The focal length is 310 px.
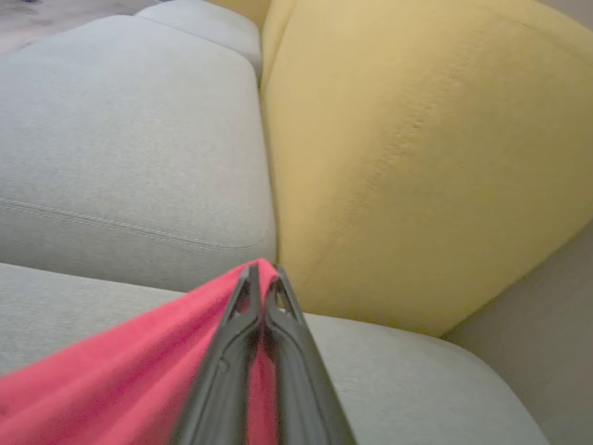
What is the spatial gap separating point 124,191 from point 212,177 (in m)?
0.12

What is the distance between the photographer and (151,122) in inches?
19.03

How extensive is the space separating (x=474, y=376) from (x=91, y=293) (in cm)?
35.7

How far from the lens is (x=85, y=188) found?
34.1cm

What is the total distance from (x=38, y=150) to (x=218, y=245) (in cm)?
26.1

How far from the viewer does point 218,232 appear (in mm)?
374

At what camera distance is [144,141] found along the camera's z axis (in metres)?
0.43

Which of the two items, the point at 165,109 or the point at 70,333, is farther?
the point at 165,109

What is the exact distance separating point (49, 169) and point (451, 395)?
490 millimetres

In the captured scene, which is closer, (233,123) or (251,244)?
(251,244)

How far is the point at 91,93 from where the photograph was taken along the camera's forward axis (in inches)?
19.05

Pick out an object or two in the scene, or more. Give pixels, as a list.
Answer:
- red jersey [109,371]

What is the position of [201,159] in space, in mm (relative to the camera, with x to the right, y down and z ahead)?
(-144, -96, 455)

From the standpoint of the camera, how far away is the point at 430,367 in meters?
0.29

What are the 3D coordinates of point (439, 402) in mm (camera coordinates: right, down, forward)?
(118, 148, 252)

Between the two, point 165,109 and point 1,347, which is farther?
point 165,109

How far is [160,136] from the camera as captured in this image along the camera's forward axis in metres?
0.46

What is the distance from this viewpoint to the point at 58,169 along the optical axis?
0.34 m
